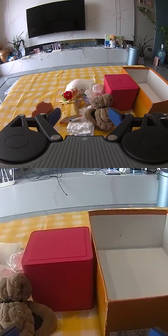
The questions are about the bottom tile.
Input: Find the true width of the closed red box @ (61,269). Use centimetres.
Output: 11.3
Input: Distance of the brown knotted plush toy @ (15,306) from the lens? Use centimetres.
Output: 30.6
Input: What distance separates the closed red box @ (61,269) from the brown knotted plush toy @ (15,306)? Use centimetres.
Output: 9.5
